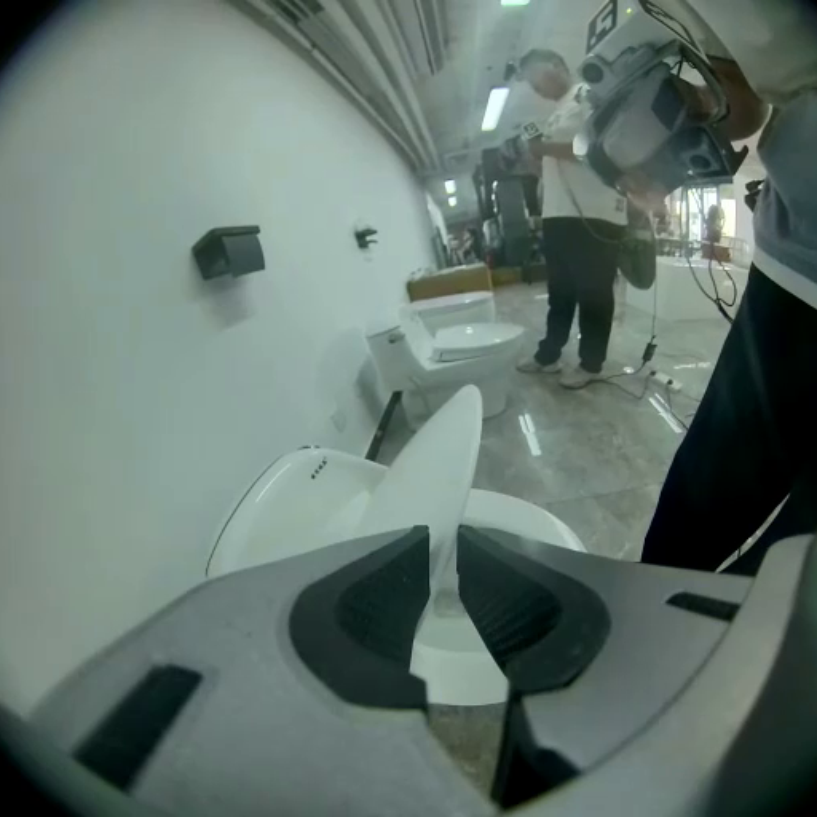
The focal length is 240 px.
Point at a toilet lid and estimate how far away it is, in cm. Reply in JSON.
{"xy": [477, 339], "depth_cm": 107.9}
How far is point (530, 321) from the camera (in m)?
2.39
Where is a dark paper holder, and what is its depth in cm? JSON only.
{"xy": [240, 243], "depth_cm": 43.8}
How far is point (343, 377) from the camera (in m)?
1.06
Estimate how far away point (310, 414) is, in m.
0.82
